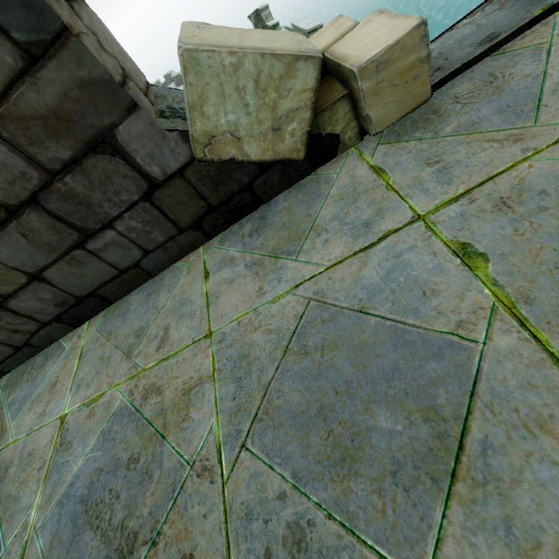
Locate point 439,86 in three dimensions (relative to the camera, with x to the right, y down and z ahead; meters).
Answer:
(0.93, -1.12, 1.62)

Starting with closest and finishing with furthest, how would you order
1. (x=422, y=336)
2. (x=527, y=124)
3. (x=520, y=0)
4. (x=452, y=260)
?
(x=422, y=336) → (x=452, y=260) → (x=527, y=124) → (x=520, y=0)

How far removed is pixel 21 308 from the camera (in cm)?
206

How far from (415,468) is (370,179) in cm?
132

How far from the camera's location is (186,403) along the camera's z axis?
1378 mm

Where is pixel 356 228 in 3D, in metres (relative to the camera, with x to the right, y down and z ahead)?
(0.39, -0.26, 1.41)

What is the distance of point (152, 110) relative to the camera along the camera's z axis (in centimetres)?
150

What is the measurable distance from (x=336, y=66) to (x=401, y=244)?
3.53 ft

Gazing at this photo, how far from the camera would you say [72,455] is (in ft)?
5.23

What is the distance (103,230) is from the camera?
176 centimetres

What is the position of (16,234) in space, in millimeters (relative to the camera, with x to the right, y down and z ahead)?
(-1558, -266, 1653)

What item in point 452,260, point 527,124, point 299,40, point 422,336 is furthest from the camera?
point 299,40

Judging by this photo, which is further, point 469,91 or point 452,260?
point 469,91

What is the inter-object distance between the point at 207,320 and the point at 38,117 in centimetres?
124

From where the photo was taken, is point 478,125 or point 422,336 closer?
point 422,336

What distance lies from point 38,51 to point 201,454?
180 centimetres

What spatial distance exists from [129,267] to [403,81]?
79.9 inches

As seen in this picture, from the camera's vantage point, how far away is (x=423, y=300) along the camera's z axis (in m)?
1.07

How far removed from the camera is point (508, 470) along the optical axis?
74 centimetres

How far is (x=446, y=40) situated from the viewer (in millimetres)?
1892

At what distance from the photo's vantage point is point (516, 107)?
1.30 m

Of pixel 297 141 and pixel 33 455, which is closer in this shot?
pixel 297 141

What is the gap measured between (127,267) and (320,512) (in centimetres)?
186
